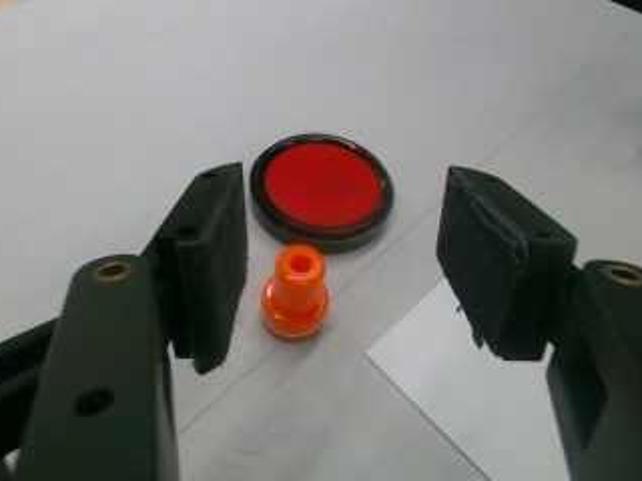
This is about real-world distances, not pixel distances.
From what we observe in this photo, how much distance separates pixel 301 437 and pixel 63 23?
0.295 m

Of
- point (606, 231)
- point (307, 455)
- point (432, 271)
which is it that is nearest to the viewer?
point (307, 455)

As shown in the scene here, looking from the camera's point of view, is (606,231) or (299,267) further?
(606,231)

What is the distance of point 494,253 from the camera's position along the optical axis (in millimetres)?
91

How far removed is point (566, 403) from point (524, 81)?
0.293 meters

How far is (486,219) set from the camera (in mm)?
93

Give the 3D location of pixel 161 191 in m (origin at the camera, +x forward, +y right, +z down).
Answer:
(0.206, -0.076, -0.023)

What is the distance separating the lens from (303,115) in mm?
255

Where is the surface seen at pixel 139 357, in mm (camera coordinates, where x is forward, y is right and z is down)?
(57, -24, 16)

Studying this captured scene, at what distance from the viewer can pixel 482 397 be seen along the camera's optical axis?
166mm

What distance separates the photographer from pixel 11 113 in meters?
0.223

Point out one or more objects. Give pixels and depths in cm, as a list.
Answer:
- small orange stamp (291, 293): 15.1 cm

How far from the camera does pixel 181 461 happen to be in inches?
5.46

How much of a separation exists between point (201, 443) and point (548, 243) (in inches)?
4.83

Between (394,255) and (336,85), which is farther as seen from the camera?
(336,85)

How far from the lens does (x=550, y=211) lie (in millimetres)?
234

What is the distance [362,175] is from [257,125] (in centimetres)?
7.1

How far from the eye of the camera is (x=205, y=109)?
0.246m
